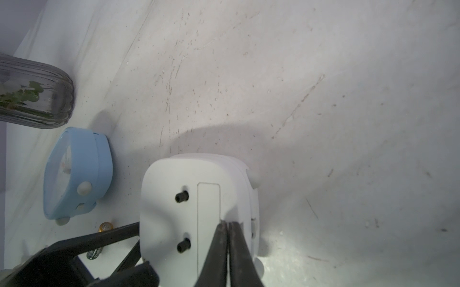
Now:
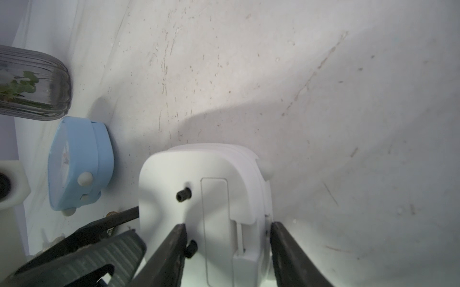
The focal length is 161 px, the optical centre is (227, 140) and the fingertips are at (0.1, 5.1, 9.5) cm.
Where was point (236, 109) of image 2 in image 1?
[232, 130]
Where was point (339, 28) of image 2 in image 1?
[318, 71]
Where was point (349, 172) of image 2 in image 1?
[326, 190]
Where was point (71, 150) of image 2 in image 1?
[73, 159]
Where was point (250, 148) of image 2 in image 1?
[242, 160]
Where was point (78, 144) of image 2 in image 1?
[80, 154]
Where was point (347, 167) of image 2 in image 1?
[325, 185]
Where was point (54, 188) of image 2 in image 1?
[49, 196]
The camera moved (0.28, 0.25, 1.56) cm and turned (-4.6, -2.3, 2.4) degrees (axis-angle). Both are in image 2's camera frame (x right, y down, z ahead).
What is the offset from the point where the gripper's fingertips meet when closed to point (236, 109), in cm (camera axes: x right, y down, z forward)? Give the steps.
Match in image 1: (232, 130)
Lens distortion: small
Corrected for the turn = (232, 130) rotated by (4.6, 2.3, -2.4) degrees = (238, 117)
Disparity in y = 117 − 109 = 8 px, too small to triangulate
Estimated depth ≈ 12.3 cm
Right of the camera ≈ 0.7 cm
Down from the camera ≈ -2.2 cm
Offset = (right, down, depth) − fingertips = (0.7, -2.2, 12.3) − (0.1, 5.1, 9.5) = (0.6, -7.3, 2.8) cm
Between the fingers? no
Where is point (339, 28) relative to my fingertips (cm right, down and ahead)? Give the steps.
Match in image 1: (318, 71)
Lens distortion: small, but non-square pixels can throw off triangulation
Estimated depth ≈ 9.1 cm
Right of the camera ≈ 6.4 cm
Down from the camera ≈ -5.8 cm
Offset = (right, down, depth) − fingertips = (6.4, -5.8, 9.1) − (0.1, 5.1, 9.5) = (6.3, -10.9, -0.4) cm
Between the fingers? no
